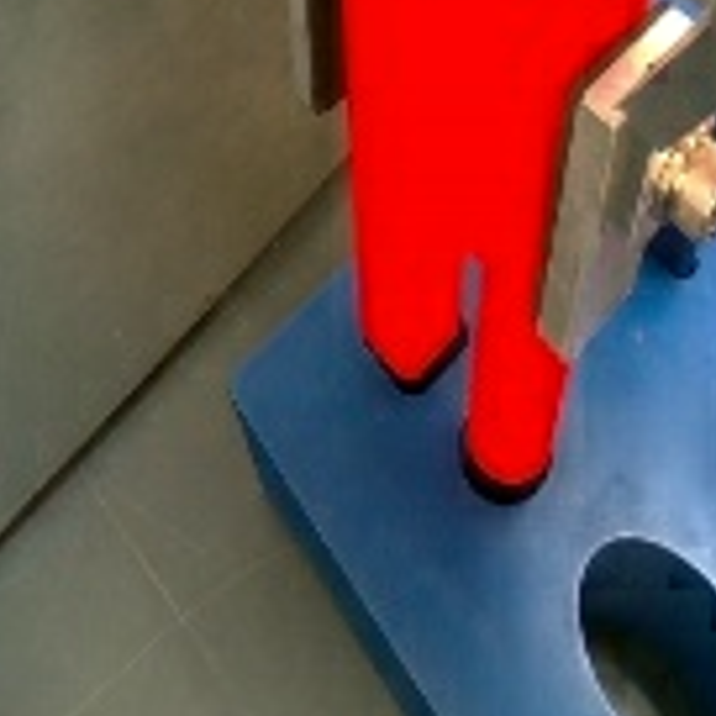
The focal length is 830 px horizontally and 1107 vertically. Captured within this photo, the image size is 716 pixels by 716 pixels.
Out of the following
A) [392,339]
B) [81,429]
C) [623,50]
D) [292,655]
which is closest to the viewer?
[623,50]

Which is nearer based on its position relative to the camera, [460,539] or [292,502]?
[460,539]

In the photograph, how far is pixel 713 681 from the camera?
0.645 feet

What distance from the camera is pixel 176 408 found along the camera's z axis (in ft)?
0.89

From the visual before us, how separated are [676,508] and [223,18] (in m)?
0.18

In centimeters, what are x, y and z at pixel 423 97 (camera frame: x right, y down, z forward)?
(1.1, -3.2, 13.5)

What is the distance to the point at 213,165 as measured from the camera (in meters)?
0.27

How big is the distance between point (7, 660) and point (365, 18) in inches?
7.17

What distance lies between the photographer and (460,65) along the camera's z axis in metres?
0.12

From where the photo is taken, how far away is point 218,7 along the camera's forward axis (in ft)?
0.89

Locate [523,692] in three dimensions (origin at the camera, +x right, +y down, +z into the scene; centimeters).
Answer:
(3.6, 5.4, 17.6)

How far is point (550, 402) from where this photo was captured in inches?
6.38

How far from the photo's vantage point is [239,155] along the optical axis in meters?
0.28

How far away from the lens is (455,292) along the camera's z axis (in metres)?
0.16

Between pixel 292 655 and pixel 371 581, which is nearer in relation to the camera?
pixel 371 581

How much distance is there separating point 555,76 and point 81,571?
0.19 m

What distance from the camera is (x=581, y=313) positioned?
12.7 cm

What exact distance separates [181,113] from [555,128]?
0.17m

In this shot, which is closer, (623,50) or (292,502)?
(623,50)

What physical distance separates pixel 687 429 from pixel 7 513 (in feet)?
0.64

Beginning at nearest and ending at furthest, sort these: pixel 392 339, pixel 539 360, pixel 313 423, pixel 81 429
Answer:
pixel 539 360, pixel 392 339, pixel 313 423, pixel 81 429

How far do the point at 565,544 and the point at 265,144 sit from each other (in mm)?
149

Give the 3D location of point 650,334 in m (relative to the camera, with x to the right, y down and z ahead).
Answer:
(0.075, -0.005, 0.207)
